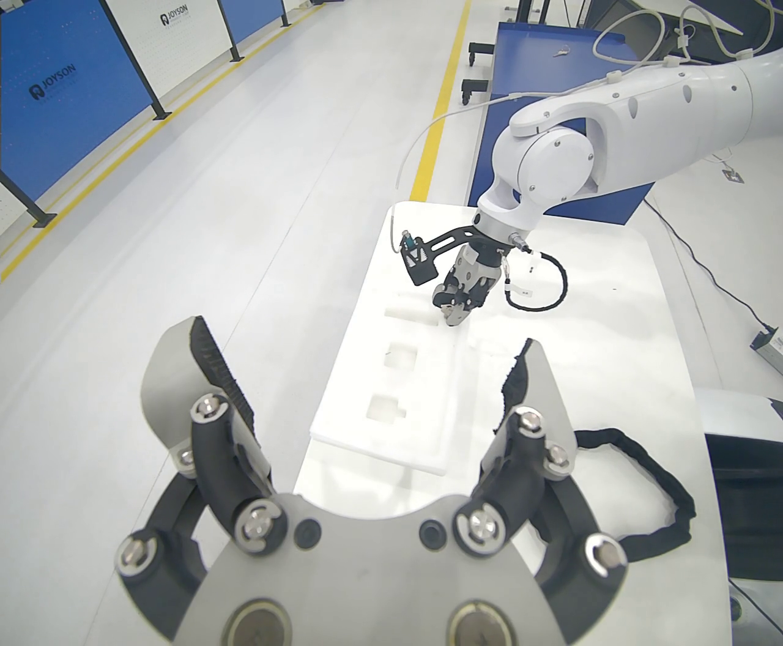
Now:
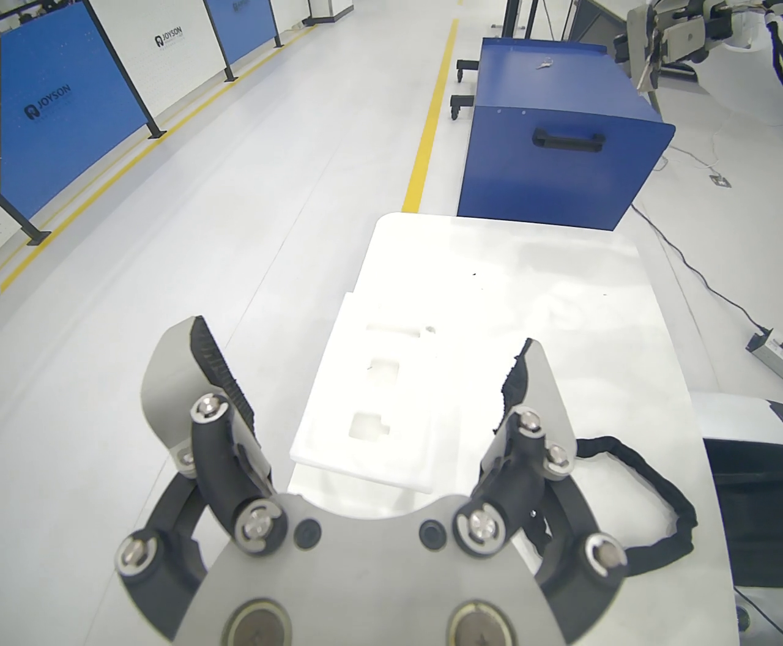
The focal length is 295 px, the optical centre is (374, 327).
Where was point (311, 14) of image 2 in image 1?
out of view
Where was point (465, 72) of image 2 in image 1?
[477, 55]
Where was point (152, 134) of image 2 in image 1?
[156, 115]
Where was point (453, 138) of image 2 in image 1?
[464, 124]
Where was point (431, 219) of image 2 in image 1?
[441, 209]
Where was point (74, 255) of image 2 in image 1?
[81, 238]
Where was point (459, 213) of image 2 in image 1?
[469, 202]
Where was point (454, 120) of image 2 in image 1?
[465, 105]
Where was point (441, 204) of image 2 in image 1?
[450, 193]
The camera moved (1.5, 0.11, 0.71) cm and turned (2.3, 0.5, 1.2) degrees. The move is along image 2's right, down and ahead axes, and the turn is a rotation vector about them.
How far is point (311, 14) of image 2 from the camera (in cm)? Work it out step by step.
Same point in image 1: out of view, so can't triangulate
Depth by eye ≈ 442.1 cm
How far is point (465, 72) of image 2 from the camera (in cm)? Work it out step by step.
Same point in image 1: (477, 55)
Lens distortion: too large to triangulate
Depth by eye ≈ 283.8 cm
